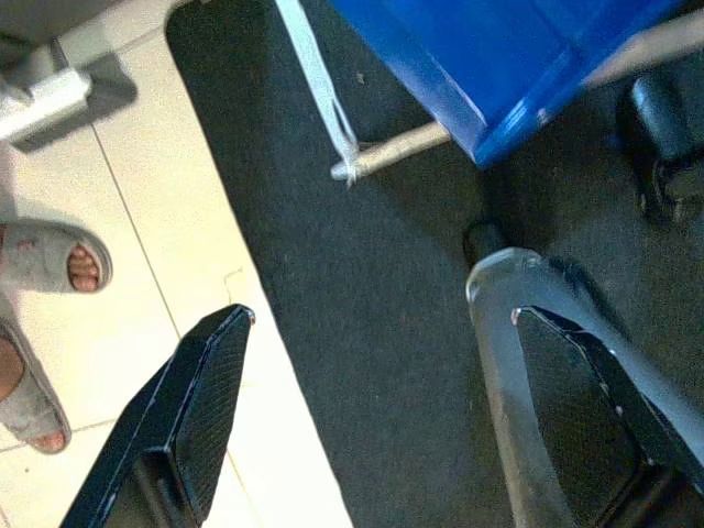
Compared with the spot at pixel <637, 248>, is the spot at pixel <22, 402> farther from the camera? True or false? True.
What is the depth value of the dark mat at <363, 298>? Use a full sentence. The dark mat at <363, 298> has a depth from the camera of 63.1 cm.
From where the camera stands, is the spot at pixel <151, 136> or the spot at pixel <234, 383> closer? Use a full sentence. Depth-wise, of the spot at pixel <151, 136> and the spot at pixel <234, 383>, the nearer is the spot at pixel <234, 383>.
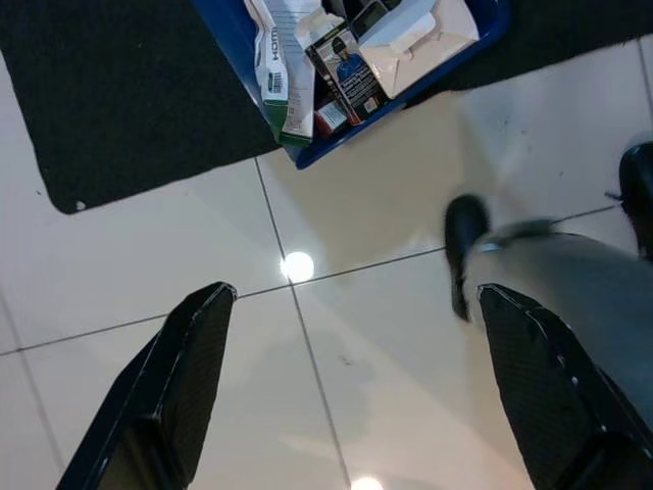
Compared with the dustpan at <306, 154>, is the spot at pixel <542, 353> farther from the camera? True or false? False.
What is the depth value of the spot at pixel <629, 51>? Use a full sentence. The spot at pixel <629, 51> has a depth from the camera of 55.8 cm.
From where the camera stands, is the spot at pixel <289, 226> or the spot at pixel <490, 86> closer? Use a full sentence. Depth-wise, of the spot at pixel <289, 226> and the spot at pixel <490, 86>, the nearer is the spot at pixel <490, 86>.
